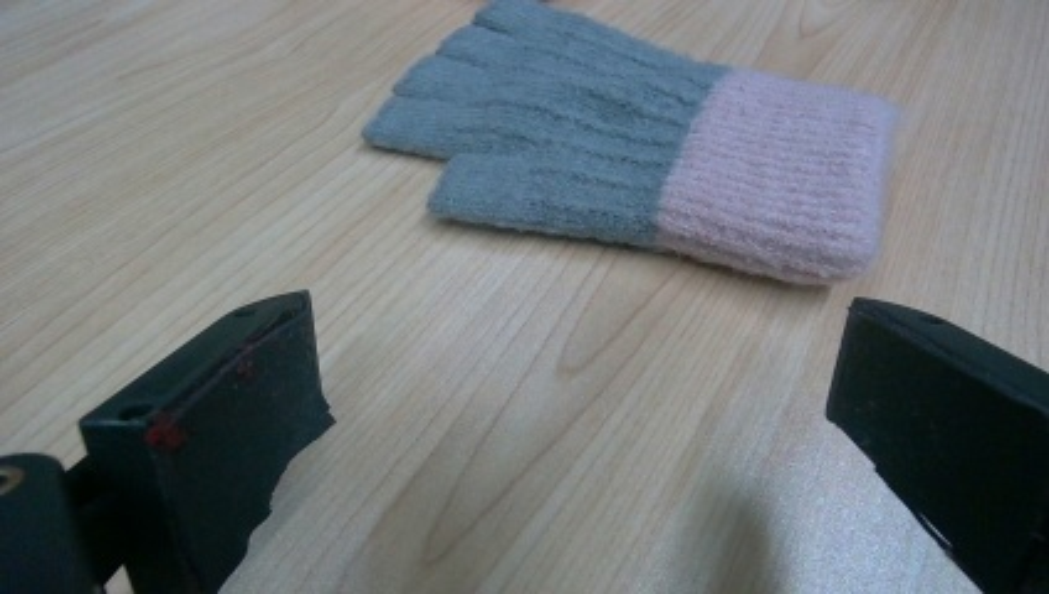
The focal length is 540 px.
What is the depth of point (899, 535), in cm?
10.4
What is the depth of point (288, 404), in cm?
8.0
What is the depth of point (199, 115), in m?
0.201
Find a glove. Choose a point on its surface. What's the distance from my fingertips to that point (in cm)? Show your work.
Where the fingertips would meet: pixel (570, 333), depth ≈ 11.4 cm
Glove: pixel (617, 142), depth ≈ 16.1 cm
Ahead = object depth - fingertip depth = 16.1 - 11.4 = 4.7 cm
Right of the fingertips ≈ 1.8 cm
Down from the fingertips ≈ -5.4 cm
Total distance = √(ahead² + right² + down²) = √(4.7² + 1.8² + (-5.4)²) = 7.4 cm
